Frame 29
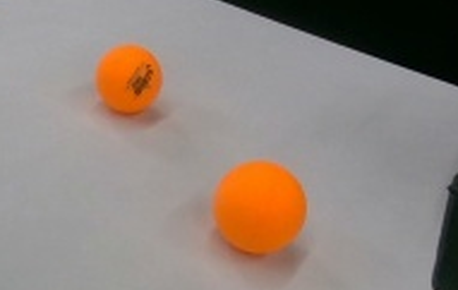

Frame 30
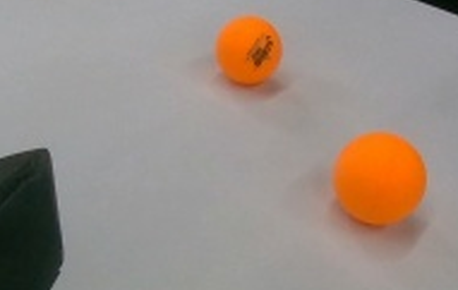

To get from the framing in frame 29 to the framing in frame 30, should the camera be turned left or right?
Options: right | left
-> left
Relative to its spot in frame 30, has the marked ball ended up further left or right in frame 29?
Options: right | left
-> left
